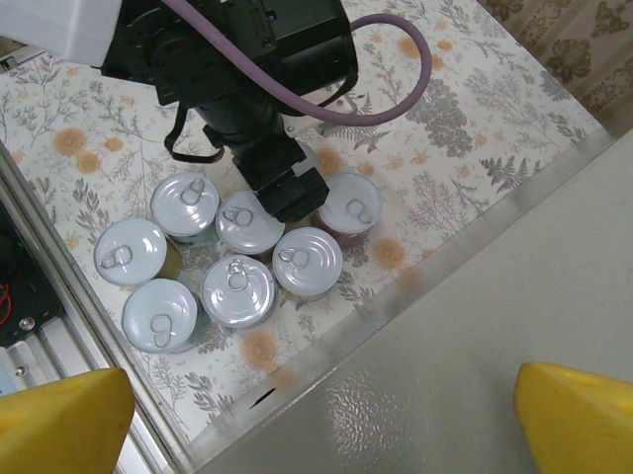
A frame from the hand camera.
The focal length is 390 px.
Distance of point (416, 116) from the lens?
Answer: Approx. 54.8 cm
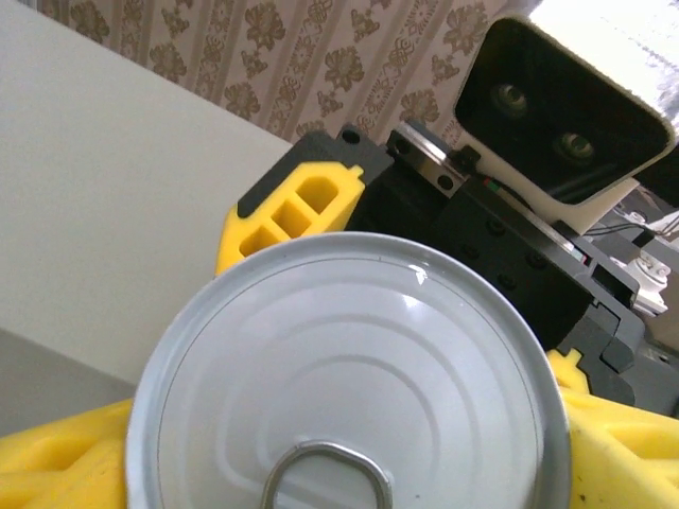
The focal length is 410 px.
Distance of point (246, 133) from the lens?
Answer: Approx. 28.8 cm
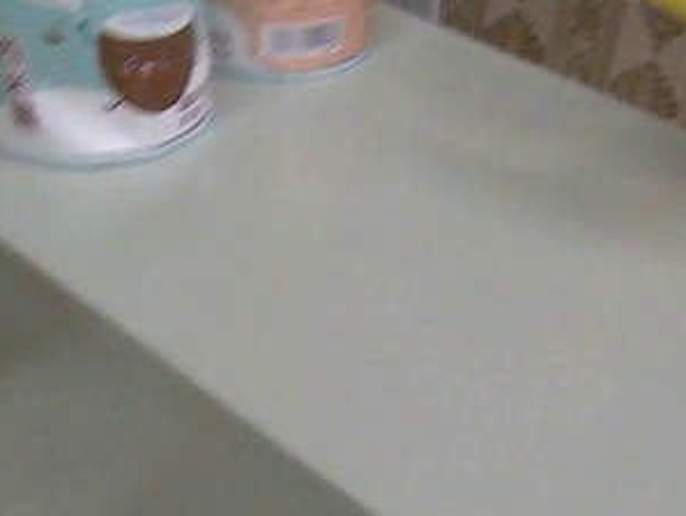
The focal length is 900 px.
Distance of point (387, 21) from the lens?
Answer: Approx. 38.6 cm
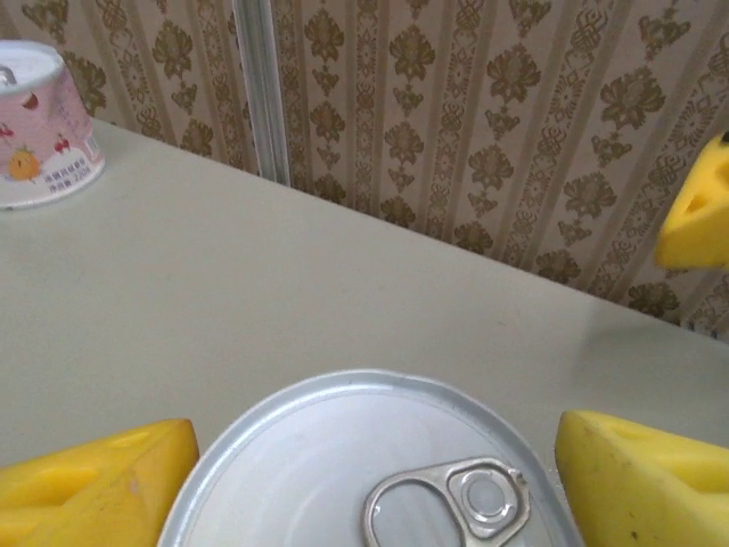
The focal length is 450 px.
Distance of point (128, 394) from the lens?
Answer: Approx. 16.4 cm
